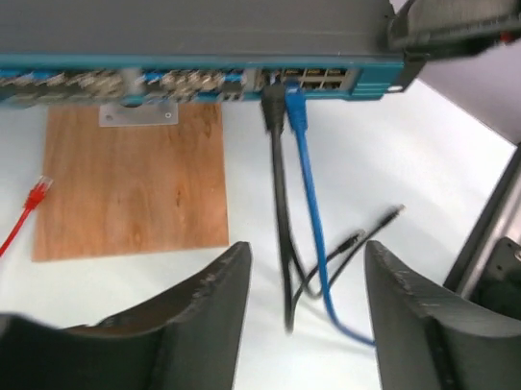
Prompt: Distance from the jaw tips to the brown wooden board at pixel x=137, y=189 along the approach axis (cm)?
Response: 23.6

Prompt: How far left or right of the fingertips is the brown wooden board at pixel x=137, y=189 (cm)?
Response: left by 21.5

